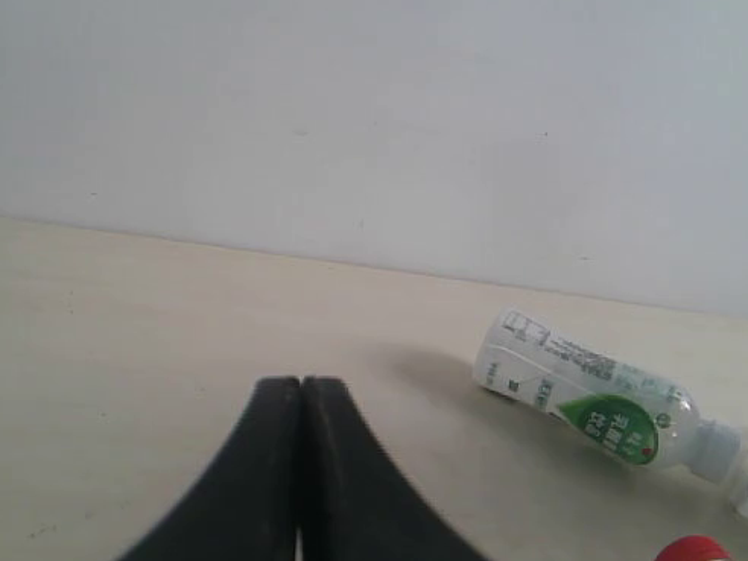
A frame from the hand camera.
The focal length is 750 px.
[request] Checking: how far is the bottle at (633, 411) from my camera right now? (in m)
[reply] 0.510 m
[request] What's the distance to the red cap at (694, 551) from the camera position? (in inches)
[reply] 15.0 in
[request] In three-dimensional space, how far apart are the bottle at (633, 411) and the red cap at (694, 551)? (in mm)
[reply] 139 mm
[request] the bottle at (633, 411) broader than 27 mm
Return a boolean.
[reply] true
